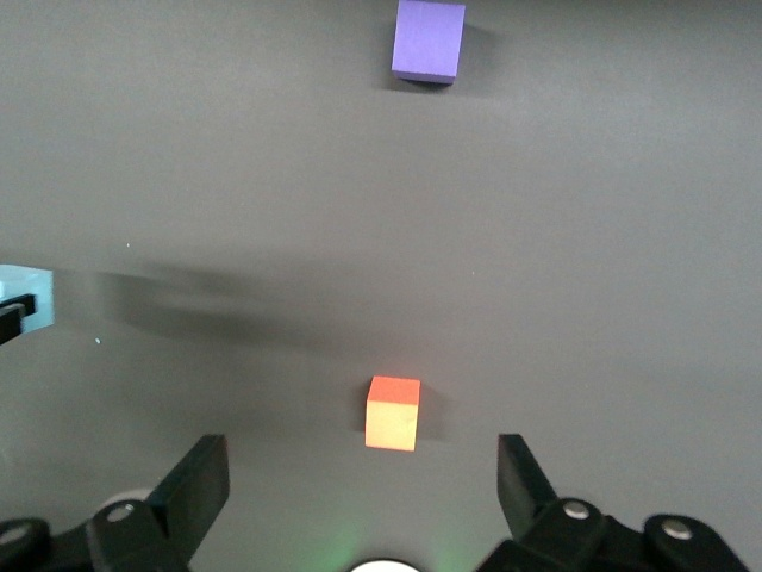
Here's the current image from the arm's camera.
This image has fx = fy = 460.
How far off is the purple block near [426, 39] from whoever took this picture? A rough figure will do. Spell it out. four hundred twenty-one millimetres
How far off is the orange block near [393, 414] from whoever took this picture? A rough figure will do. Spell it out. five hundred forty millimetres
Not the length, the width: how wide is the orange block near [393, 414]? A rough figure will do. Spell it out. sixty-one millimetres
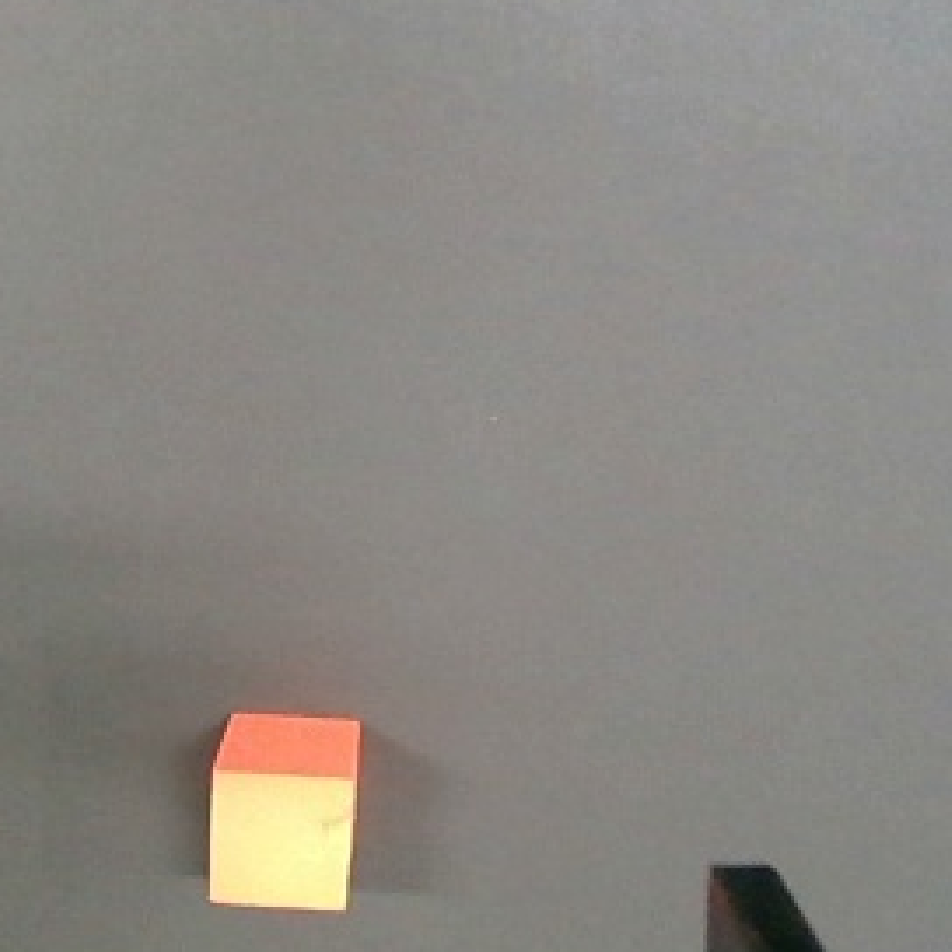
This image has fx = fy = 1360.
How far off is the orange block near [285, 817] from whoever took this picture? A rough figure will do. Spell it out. five hundred seventy-seven millimetres
